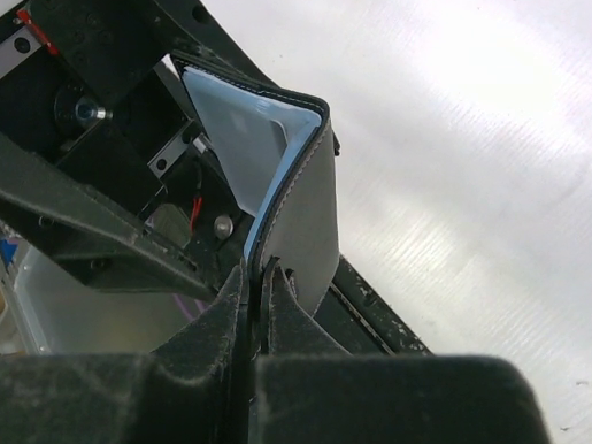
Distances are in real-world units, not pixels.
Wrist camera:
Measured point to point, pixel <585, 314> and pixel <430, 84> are 8.6 in apart.
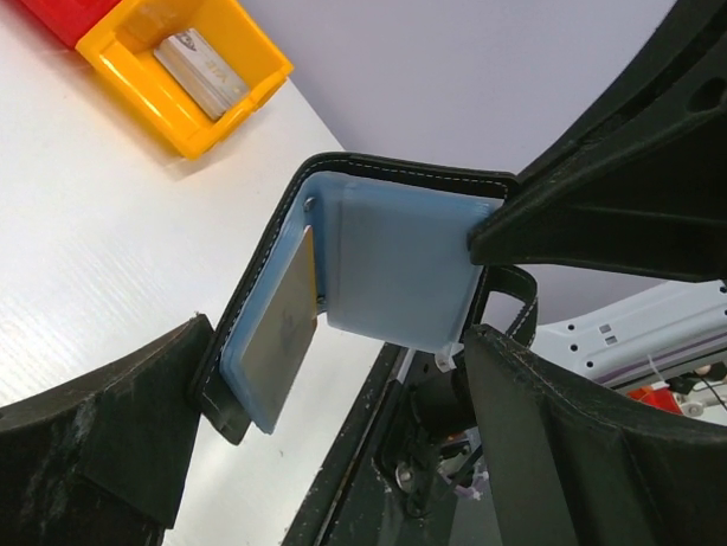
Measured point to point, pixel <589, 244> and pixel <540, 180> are 1.1 in apart.
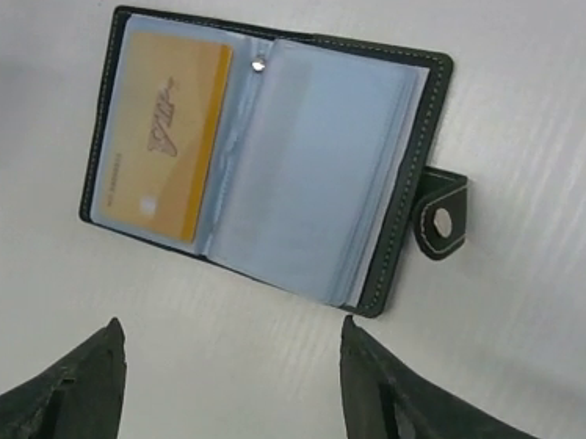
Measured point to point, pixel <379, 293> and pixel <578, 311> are 2.7 in apart.
